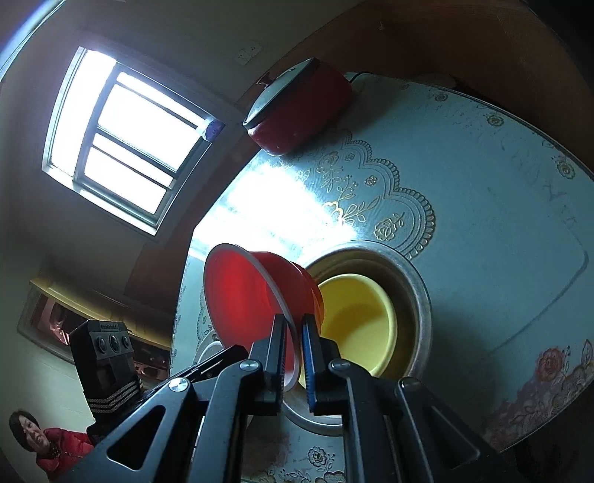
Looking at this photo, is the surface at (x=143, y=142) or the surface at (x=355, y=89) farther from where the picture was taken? surface at (x=143, y=142)
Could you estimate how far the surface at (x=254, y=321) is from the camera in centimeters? 18.4
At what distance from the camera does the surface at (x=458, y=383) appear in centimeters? 12.8
